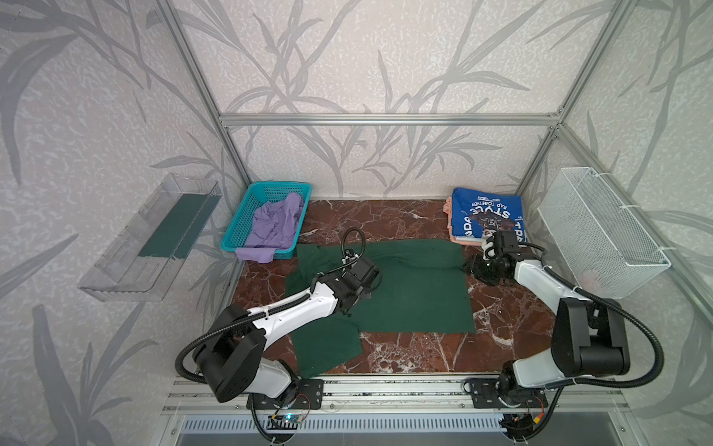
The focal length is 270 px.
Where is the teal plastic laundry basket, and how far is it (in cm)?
(238, 235), 103.9 cm
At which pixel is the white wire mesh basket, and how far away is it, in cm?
(602, 258), 79.1 cm
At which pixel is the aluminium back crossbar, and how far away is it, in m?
(531, 120), 0.969 m
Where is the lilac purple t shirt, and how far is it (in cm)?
(275, 225), 112.2 cm
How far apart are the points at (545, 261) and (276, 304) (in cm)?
103.6
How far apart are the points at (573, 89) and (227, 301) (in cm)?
136.2
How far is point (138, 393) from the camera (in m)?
0.664
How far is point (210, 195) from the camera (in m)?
0.747
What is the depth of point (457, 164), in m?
1.157
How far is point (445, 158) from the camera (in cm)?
112.8
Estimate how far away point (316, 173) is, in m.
1.182
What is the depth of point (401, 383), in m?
0.781
